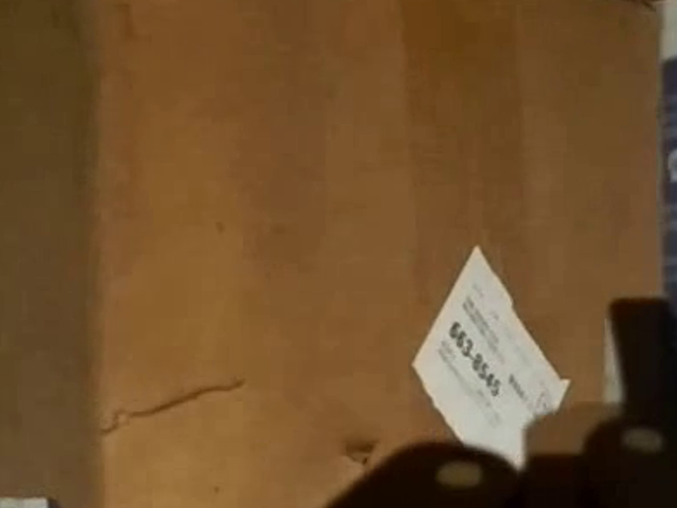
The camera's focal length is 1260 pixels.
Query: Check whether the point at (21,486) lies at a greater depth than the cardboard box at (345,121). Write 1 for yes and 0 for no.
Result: 0
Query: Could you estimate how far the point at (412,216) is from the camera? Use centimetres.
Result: 29.1
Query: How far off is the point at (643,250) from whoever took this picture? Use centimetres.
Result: 37.0
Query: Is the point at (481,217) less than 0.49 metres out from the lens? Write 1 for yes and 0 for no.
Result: 1
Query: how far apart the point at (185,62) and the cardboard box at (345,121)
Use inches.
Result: 1.8
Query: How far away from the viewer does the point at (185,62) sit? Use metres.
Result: 0.240
